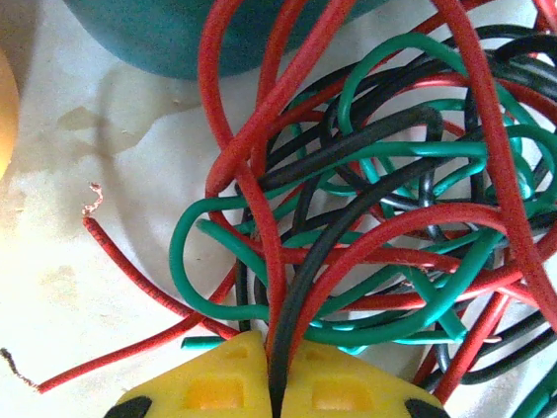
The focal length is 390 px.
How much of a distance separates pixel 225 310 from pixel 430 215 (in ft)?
0.154

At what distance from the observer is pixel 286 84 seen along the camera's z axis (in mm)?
61

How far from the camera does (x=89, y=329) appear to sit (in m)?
0.104

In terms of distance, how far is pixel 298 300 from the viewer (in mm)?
67

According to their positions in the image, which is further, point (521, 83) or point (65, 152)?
point (65, 152)

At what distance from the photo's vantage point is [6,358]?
3.97 inches

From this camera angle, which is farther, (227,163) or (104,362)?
(104,362)

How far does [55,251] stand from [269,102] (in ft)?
0.269

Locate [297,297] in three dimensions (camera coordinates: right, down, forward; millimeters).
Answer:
(3, 15, 67)

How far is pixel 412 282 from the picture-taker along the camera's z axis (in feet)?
0.250

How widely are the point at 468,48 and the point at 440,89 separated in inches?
2.69

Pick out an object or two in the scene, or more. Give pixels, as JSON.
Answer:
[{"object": "cables", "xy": [389, 232]}]

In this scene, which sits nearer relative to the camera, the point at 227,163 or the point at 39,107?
the point at 227,163

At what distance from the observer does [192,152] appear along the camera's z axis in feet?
0.389

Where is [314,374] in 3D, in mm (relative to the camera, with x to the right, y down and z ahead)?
(7, 31, 72)

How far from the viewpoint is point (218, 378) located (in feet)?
0.233

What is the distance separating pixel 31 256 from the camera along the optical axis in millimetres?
107

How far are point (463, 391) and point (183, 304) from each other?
0.274ft
